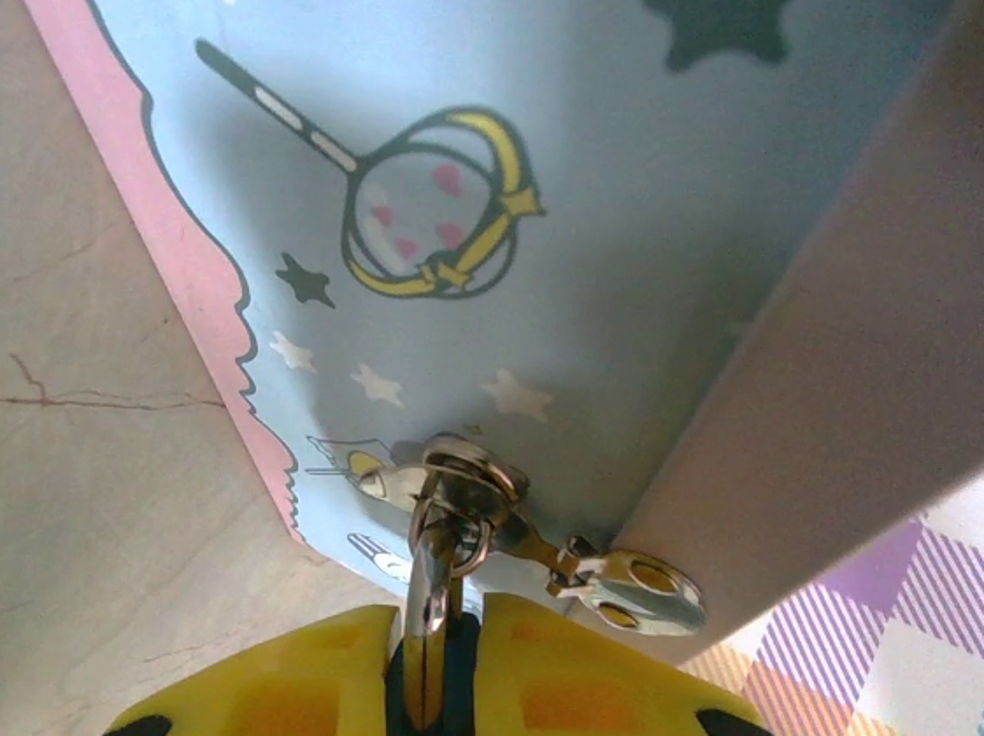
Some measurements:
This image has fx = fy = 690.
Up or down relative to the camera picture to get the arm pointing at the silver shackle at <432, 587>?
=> up
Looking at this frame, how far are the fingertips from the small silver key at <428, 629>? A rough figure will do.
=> approx. 1 inch
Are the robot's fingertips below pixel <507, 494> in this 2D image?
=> yes
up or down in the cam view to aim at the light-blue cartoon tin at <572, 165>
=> up
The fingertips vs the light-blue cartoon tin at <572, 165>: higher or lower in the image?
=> lower
